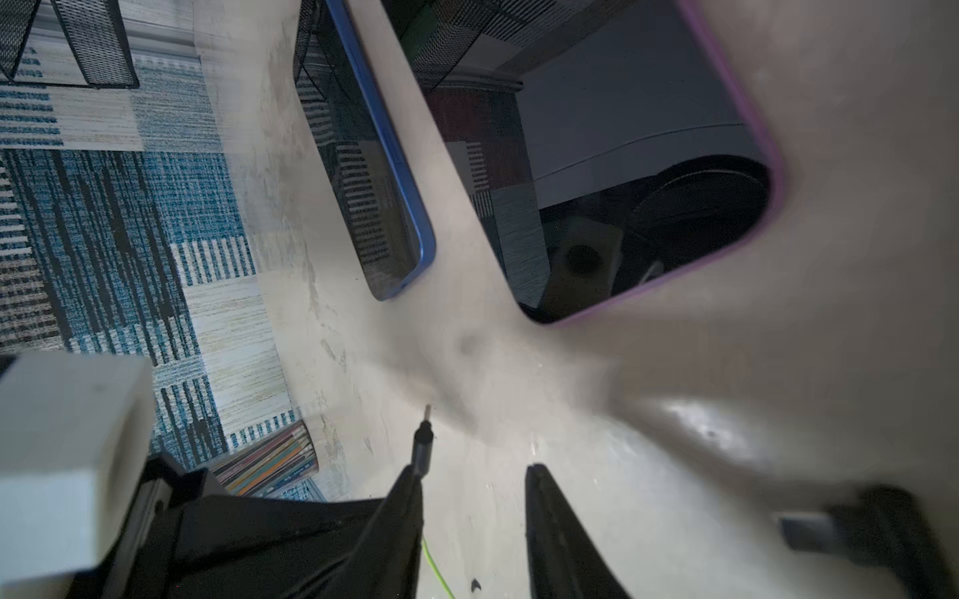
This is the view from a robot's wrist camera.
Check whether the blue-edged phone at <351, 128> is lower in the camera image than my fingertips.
no
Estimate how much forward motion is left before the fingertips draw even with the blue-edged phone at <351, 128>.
133 millimeters
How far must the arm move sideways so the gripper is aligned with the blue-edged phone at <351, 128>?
66 millimeters left
